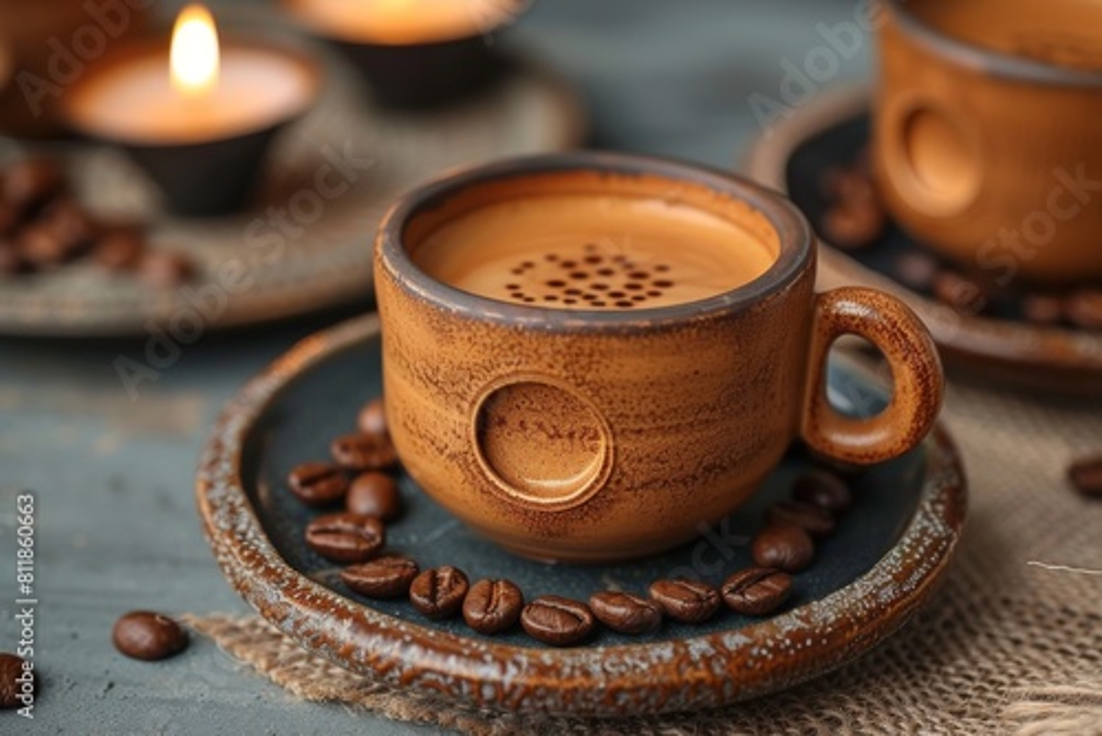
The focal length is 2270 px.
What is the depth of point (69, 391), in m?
0.444
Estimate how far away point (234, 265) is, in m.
0.460
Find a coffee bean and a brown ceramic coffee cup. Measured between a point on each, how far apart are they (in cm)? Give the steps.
Coffee bean: at (347, 536), depth ≈ 36.0 cm
Brown ceramic coffee cup: at (622, 351), depth ≈ 33.0 cm
Offset in the image plane ≈ 5.2 cm
Depth offset = 36.0 - 33.0 = 3.0 cm
Straight-line distance = √(offset in the image plane² + depth offset²) = √(5.2² + 3.0²) = 6.0 cm
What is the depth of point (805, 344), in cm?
35.5
